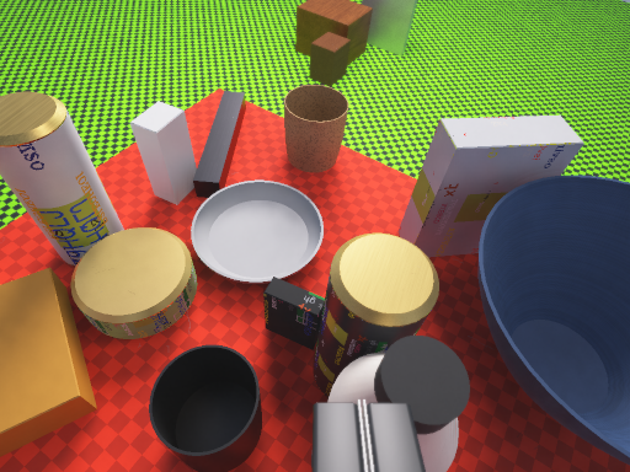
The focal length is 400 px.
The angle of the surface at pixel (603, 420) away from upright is 36°.
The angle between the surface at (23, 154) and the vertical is 0°.
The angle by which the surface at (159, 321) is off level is 90°.
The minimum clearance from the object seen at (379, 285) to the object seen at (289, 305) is 4 millimetres.
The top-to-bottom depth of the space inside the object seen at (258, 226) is 14 millimetres.
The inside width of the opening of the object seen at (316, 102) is 61 millimetres.
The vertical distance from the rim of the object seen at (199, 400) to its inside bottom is 60 millimetres.
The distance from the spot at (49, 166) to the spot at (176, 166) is 116 millimetres.
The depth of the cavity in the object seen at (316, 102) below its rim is 64 millimetres.
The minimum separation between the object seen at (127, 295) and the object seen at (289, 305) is 62 millimetres.
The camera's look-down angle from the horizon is 52°.
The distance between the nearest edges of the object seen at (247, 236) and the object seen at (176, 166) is 31 millimetres.
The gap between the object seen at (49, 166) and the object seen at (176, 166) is 45 millimetres.
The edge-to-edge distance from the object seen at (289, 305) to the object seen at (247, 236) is 20 millimetres.
